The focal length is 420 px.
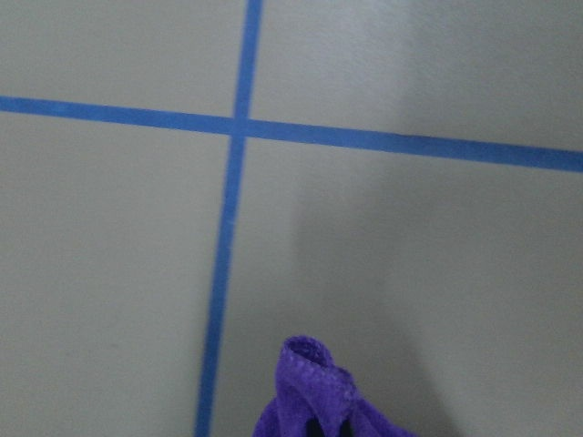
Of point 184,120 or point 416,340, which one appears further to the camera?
point 184,120

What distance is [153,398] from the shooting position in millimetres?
247

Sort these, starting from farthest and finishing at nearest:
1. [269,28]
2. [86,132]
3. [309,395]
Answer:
1. [86,132]
2. [269,28]
3. [309,395]

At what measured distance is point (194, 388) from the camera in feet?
0.79

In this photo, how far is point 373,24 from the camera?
223 mm

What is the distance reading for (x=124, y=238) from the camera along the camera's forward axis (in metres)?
0.25

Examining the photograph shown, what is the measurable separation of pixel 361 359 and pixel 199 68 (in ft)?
0.61

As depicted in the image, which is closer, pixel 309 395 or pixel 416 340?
pixel 309 395

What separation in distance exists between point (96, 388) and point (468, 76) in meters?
0.28

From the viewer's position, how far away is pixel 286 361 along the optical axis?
15.3 cm

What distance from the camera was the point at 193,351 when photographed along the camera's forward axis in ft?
0.80

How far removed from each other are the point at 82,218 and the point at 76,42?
11.0cm

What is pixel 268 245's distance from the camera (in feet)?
0.77

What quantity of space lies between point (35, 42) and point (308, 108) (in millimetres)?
185

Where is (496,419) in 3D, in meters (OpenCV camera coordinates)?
(0.100, 0.100, 0.208)

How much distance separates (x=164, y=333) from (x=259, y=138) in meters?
0.13

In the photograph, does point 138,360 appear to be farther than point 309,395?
Yes

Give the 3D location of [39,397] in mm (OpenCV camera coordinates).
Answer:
(-159, 113, 264)

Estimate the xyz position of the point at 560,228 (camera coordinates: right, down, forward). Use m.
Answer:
(0.129, 0.006, 0.203)

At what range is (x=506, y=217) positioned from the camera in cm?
20.8

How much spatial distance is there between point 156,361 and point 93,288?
0.196 feet

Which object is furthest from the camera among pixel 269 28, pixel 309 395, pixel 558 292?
pixel 269 28

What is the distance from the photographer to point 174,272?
24.6 centimetres
